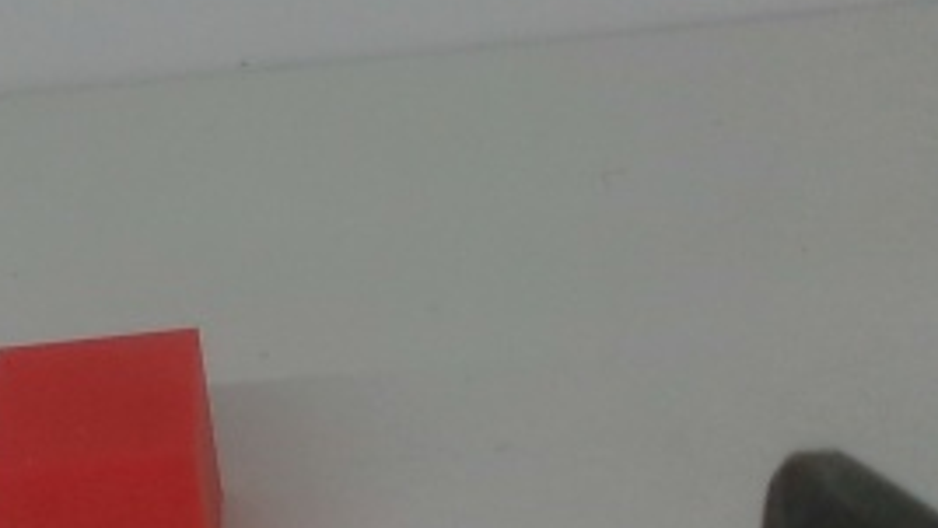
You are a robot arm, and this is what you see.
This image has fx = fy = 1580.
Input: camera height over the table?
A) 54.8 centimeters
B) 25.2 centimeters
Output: B) 25.2 centimeters
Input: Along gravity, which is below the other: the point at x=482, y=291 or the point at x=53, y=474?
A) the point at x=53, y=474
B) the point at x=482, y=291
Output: B) the point at x=482, y=291
